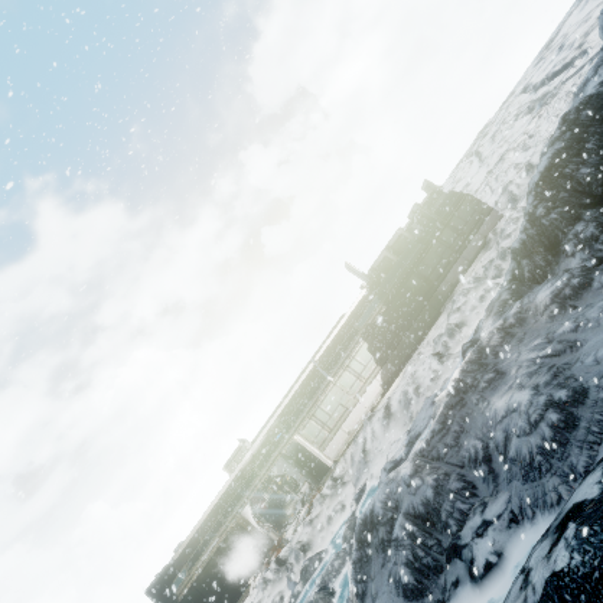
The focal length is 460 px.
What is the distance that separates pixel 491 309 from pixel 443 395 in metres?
4.26

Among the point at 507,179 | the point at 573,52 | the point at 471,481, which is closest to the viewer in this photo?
the point at 471,481

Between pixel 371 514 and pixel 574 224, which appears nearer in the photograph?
pixel 371 514

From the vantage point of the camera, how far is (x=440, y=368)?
2240 centimetres

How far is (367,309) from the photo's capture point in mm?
29813

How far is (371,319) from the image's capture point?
29172 millimetres

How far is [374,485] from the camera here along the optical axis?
2182cm

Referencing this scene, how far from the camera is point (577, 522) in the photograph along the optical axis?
19.9 feet

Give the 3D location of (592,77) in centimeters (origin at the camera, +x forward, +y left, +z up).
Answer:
(1911, -1227, 954)

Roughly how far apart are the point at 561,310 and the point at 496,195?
79.6 ft

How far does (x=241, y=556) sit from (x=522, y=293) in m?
22.5

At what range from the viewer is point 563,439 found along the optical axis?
9159mm

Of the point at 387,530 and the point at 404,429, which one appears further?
the point at 404,429

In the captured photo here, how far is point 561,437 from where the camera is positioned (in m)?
9.19

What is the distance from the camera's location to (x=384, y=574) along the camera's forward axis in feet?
40.9

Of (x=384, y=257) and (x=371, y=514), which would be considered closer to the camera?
(x=371, y=514)

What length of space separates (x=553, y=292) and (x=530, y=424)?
5.06 m

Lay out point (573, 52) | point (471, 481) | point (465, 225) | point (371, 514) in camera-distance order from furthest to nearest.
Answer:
point (573, 52)
point (465, 225)
point (371, 514)
point (471, 481)

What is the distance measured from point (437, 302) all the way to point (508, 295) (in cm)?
1204

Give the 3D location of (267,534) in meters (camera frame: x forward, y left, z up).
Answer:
(28.57, 2.01, -13.53)

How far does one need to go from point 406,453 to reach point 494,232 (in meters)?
15.1

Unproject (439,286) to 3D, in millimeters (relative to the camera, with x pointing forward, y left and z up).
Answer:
(28372, -8364, 1075)

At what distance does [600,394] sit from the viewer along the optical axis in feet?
30.4
